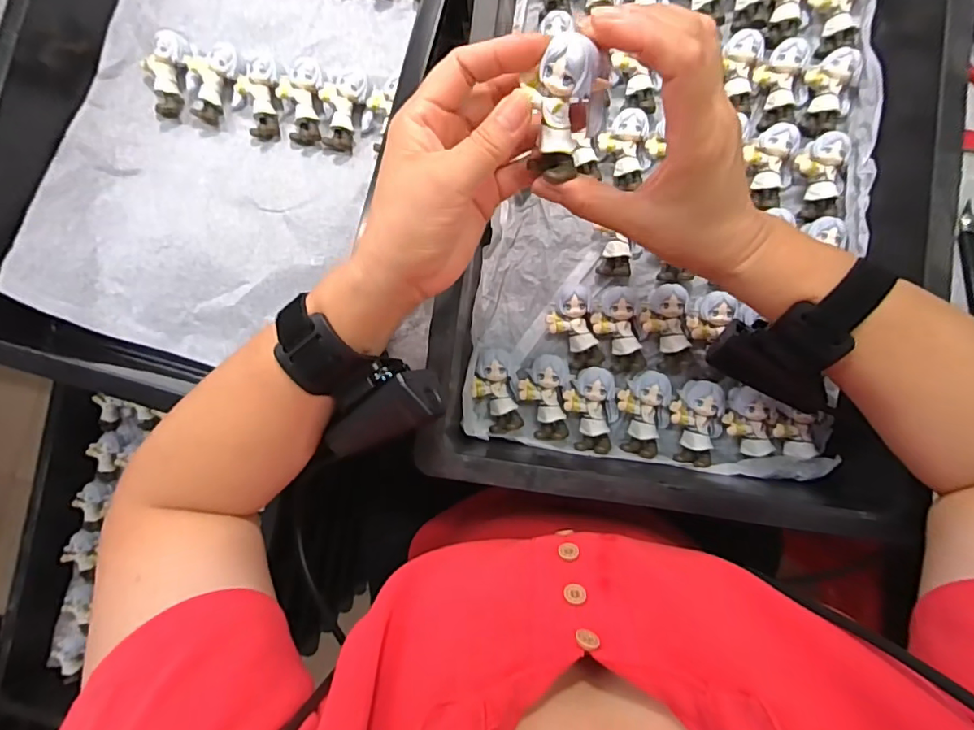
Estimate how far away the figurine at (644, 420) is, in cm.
39.5
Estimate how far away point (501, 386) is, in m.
0.40
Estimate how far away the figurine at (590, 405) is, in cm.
40.0
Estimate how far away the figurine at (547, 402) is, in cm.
40.3
